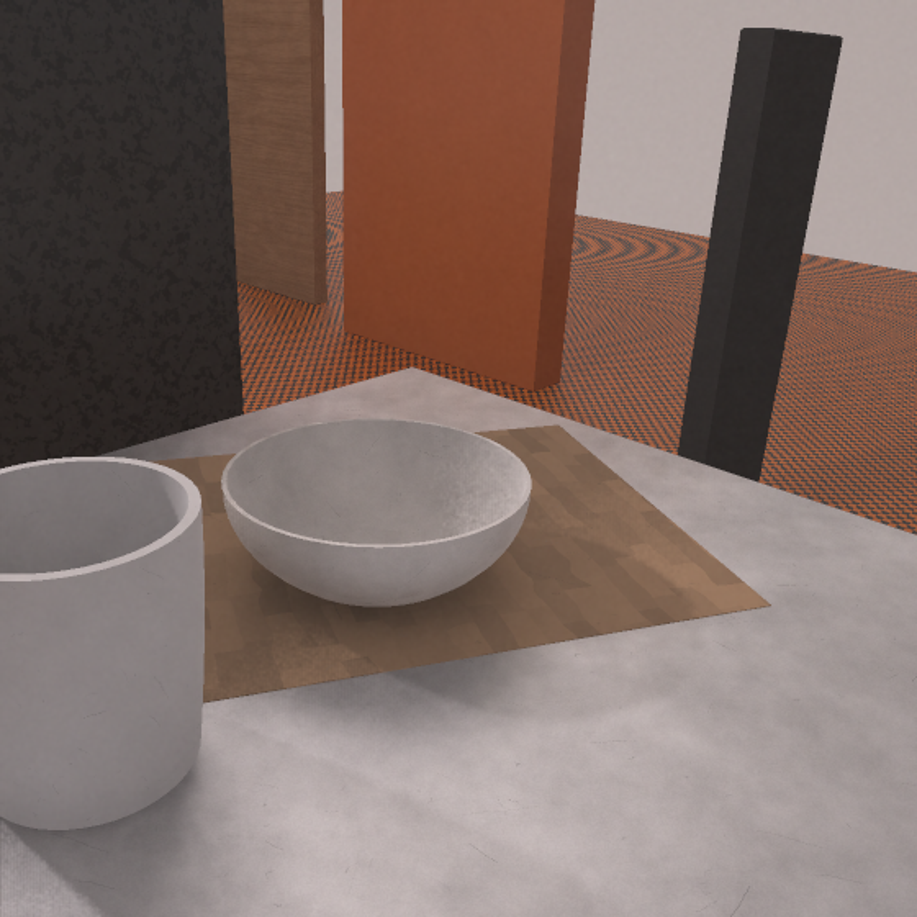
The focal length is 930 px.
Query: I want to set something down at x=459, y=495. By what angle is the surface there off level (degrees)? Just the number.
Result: 50
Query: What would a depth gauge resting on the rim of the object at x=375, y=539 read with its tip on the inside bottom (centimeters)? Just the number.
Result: 5.3
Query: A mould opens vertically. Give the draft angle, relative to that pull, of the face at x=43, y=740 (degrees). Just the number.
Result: 4
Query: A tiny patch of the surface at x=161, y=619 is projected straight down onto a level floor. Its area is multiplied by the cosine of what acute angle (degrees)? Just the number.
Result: 88
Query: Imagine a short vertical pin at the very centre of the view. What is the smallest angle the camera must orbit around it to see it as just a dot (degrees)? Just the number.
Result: 67
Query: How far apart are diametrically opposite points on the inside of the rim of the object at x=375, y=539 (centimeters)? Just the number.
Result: 15.1
